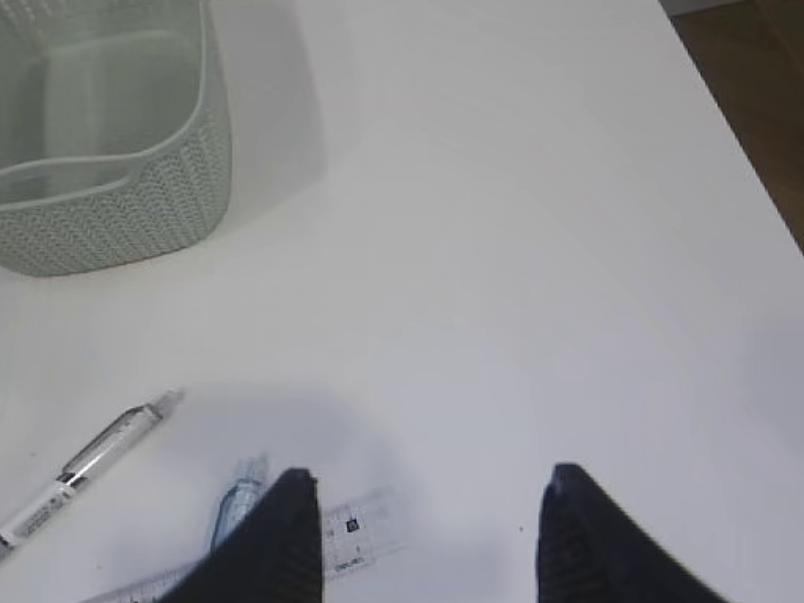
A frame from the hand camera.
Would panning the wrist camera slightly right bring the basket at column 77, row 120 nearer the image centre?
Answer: No
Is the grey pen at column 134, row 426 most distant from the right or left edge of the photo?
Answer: Right
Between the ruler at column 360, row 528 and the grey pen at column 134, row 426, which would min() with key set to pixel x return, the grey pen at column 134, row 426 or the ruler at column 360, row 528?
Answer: The grey pen
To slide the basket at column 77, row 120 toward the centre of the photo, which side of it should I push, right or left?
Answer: Left
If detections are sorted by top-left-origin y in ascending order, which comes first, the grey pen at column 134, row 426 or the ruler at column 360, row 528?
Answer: The grey pen
